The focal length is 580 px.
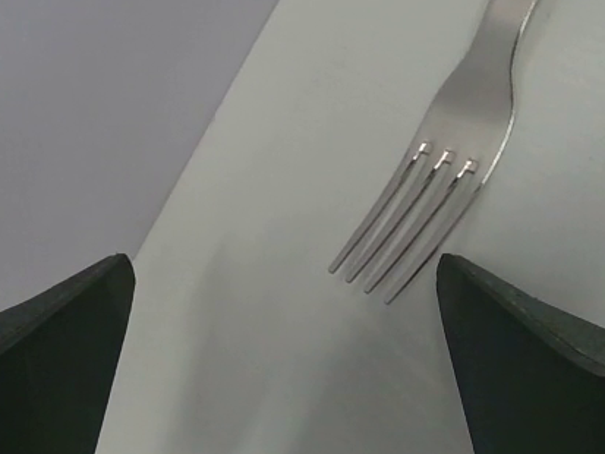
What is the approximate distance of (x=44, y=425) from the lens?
10.0cm

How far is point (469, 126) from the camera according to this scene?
0.155 meters

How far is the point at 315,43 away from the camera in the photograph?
0.188 meters

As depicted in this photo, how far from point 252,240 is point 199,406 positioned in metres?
0.060

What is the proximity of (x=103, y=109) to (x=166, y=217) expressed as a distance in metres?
0.053

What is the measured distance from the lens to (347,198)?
0.175 m

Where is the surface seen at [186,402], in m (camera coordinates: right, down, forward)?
(-0.041, 0.061, 0.202)

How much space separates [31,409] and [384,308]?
9.8 cm

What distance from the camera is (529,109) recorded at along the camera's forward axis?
14.9 cm

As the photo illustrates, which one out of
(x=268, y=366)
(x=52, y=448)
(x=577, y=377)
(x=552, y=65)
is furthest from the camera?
(x=268, y=366)

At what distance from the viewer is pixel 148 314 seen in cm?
21.7

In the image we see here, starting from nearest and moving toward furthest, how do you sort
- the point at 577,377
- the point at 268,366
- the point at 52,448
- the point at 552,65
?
the point at 577,377 → the point at 52,448 → the point at 552,65 → the point at 268,366

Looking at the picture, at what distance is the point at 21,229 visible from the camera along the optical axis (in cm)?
18.4

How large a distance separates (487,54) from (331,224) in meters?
0.066

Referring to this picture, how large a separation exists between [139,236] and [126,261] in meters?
0.074

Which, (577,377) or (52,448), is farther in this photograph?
(52,448)

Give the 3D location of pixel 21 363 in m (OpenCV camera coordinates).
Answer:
(-0.045, 0.022, 0.091)

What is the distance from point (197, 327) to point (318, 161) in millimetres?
73

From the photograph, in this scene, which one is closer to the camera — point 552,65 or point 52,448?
point 52,448

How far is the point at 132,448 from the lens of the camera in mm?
214

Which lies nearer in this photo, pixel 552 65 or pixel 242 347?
pixel 552 65

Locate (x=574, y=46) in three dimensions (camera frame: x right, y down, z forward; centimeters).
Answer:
(6.9, -4.6, 14.4)

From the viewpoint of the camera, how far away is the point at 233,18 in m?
0.193
